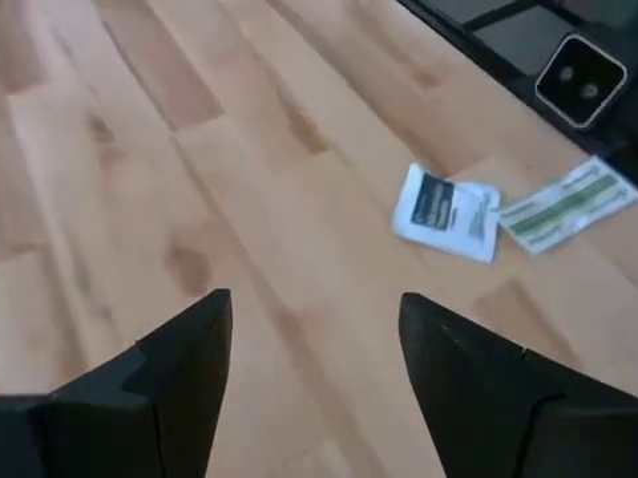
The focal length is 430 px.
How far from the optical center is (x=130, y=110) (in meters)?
0.29

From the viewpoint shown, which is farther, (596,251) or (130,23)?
(130,23)

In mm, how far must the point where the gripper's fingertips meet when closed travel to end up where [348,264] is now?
127

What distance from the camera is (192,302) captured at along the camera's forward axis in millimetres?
220

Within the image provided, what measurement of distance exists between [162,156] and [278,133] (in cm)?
7.7

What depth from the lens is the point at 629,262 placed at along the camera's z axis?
9.60 inches

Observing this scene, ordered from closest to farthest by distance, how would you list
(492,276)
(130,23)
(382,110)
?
(492,276) → (382,110) → (130,23)

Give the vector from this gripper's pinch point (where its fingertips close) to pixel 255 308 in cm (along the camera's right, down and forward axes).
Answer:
(-3.4, 1.6, 11.0)

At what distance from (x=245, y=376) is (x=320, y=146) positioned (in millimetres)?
153

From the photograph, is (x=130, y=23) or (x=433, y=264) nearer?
(x=433, y=264)

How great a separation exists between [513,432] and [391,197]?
0.20 metres

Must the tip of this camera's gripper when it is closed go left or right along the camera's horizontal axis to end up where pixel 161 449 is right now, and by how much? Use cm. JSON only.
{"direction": "left", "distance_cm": 2.3}

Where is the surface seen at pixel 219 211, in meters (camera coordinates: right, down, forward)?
(-0.059, -0.016, 0.251)

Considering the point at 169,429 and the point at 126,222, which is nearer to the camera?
the point at 169,429

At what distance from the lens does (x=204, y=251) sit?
0.24m

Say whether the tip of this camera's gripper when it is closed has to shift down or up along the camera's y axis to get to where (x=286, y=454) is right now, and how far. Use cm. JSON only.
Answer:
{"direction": "down", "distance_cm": 7.4}

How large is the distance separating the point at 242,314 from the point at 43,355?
10.1cm

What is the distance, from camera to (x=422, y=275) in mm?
234

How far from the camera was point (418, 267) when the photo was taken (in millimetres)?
237

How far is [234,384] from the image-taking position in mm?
200

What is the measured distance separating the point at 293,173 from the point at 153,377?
8.49 inches

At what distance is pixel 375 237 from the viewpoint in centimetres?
24.6

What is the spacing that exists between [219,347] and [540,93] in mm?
288

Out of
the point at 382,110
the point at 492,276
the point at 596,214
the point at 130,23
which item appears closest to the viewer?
the point at 492,276

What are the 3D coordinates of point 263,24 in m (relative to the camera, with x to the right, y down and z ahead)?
(-0.046, -0.176, 0.351)

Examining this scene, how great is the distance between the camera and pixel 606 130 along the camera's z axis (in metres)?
0.28

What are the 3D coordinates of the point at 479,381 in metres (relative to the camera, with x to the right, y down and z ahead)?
(0.027, 0.024, 0.075)
